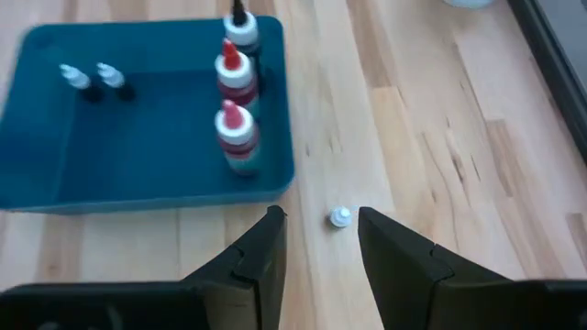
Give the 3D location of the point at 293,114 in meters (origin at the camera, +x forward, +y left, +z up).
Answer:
(0.342, 0.001, 0.061)

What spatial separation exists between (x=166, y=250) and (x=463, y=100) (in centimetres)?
37.2

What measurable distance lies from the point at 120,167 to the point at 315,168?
20.8cm

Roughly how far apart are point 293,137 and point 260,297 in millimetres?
277

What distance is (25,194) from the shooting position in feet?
0.87

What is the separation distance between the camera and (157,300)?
35 mm

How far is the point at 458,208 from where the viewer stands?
31.2 cm

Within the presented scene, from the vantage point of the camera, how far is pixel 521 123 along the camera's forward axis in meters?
0.35

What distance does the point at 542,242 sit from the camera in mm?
302

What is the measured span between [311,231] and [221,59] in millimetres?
181

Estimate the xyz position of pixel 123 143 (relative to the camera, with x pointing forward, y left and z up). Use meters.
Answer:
(0.323, 0.188, 0.026)

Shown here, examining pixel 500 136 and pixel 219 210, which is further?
pixel 500 136

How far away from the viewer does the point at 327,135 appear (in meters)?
0.34

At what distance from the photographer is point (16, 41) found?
1.190 feet

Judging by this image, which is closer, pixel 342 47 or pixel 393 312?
pixel 393 312

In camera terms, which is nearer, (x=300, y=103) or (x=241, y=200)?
(x=241, y=200)

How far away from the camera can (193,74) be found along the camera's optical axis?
1.159 ft

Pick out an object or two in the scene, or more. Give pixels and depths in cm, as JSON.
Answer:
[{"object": "tiny white-topped bottle", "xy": [341, 217], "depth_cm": 26.1}]
